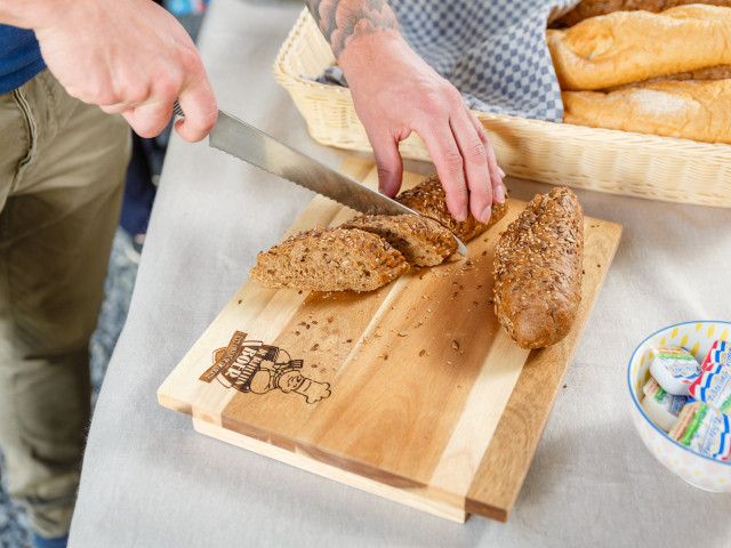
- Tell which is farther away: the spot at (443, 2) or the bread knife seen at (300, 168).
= spot at (443, 2)
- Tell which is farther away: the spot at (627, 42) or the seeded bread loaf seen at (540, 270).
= spot at (627, 42)
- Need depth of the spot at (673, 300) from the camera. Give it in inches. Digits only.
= 32.2
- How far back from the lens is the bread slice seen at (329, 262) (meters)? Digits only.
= 0.787
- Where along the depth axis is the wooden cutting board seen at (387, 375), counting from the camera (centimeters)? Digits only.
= 73.9
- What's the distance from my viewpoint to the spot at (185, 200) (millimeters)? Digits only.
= 922
